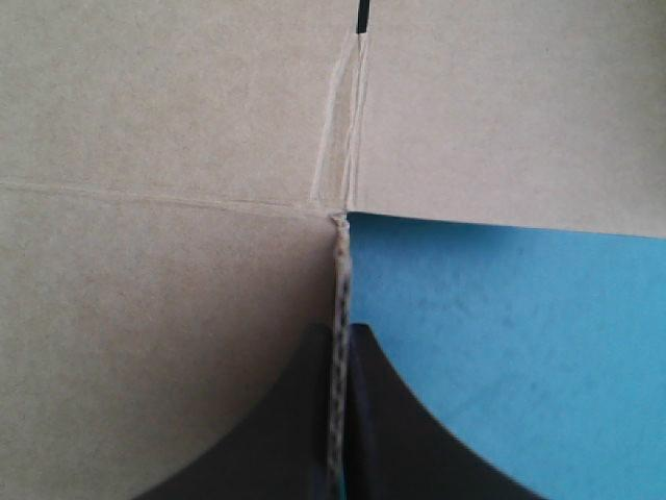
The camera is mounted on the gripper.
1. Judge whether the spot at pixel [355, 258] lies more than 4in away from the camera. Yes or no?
yes
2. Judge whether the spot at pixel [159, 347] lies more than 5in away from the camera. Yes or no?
yes
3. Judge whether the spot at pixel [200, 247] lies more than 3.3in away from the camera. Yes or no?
yes
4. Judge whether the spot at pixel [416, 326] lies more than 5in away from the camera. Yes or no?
yes
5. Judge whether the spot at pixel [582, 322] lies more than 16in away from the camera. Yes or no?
no
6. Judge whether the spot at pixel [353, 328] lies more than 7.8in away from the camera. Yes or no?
no
